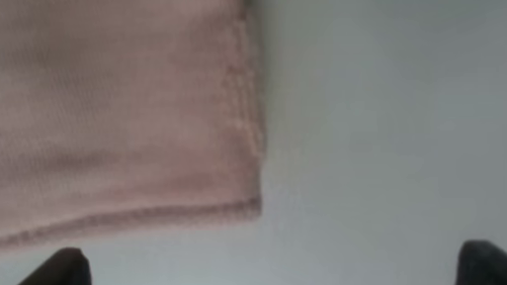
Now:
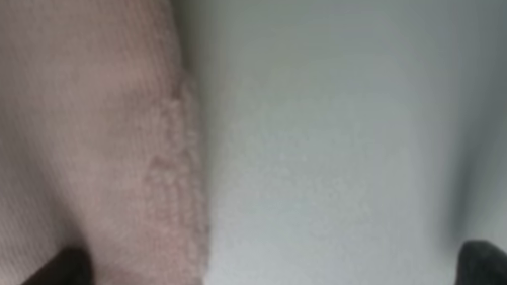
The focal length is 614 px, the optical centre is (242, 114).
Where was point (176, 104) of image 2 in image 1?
[243, 25]
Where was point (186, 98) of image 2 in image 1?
[250, 21]
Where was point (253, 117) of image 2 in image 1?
[297, 44]
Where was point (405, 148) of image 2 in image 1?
[414, 67]
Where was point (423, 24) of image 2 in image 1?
out of view
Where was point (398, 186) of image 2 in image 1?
[409, 99]
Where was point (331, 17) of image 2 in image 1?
out of view
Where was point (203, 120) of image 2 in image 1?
[260, 46]
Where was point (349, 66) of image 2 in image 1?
[370, 1]
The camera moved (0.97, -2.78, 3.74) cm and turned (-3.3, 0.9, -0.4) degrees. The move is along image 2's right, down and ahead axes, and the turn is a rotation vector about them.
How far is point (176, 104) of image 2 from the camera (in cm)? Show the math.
Match in image 1: (243, 25)
Lens distortion: small
Without the rotation = (243, 25) rotated by (3.3, -0.9, 0.4) degrees = (234, -11)
Disparity in y = -11 − 104 = -115 px
Pixels from centre = -11 − 114 = -125 px
Depth = (focal length × move down − pixels from centre × move ahead) ÷ disparity = (614 × (-2.78) − (-125) × 3.74) ÷ (-115) = (-1706.92 − (-467.5)) ÷ (-115) = -1239.42 ÷ (-115) = 10.8 cm
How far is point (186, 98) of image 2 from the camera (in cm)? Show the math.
Match in image 1: (250, 21)
Lens distortion: small
Without the rotation = (250, 21) rotated by (3.3, -0.9, 0.4) degrees = (241, -15)
Disparity in y = -15 − 98 = -113 px
Pixels from centre = -15 − 114 = -129 px
Depth = (focal length × move down − pixels from centre × move ahead) ÷ disparity = (614 × (-2.78) − (-129) × 3.74) ÷ (-113) = (-1706.92 − (-482.46)) ÷ (-113) = -1224.46 ÷ (-113) = 10.8 cm
